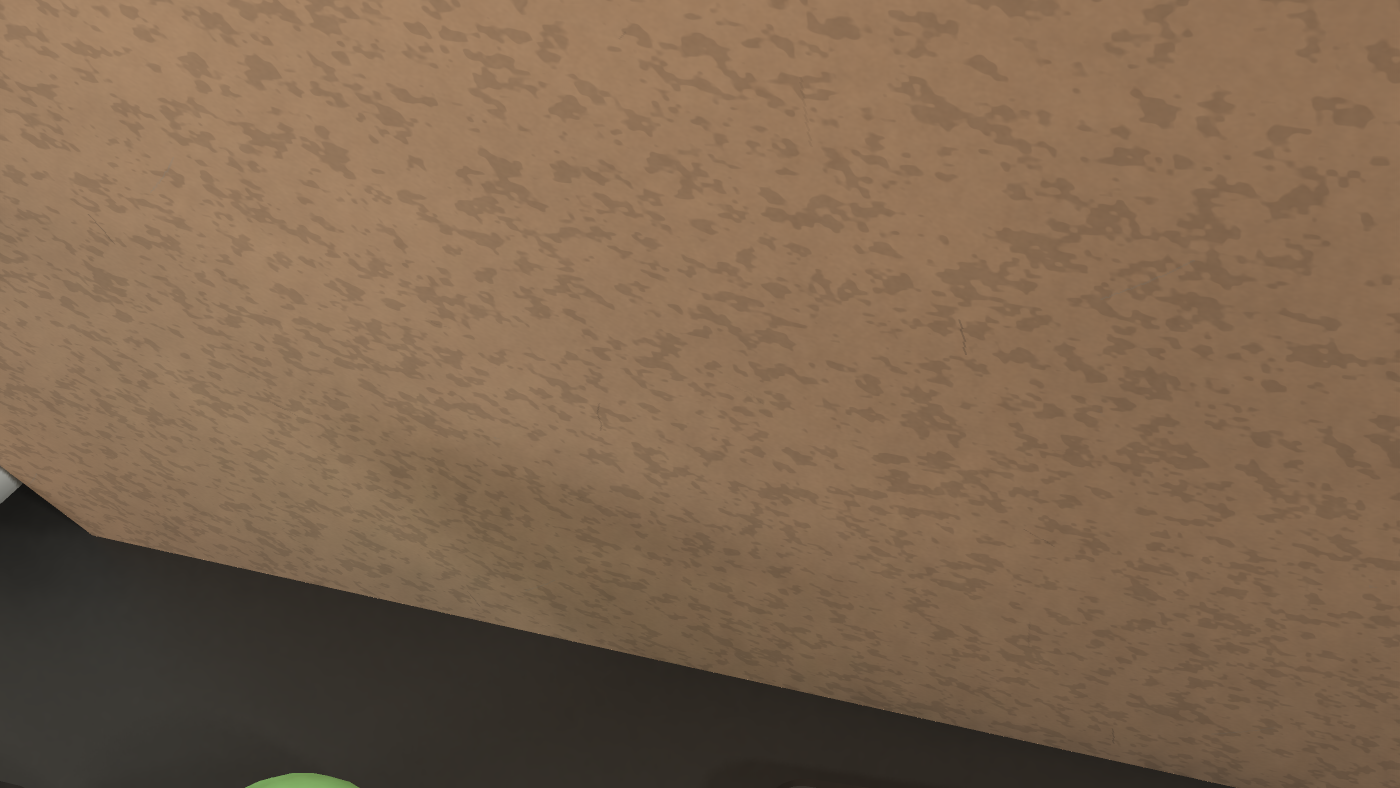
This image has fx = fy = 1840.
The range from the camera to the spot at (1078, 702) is 0.30 m.
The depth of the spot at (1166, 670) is 0.27 m.
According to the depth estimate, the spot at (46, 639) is 0.41 m from the camera.
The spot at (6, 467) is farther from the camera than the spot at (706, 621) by 0.07 m.
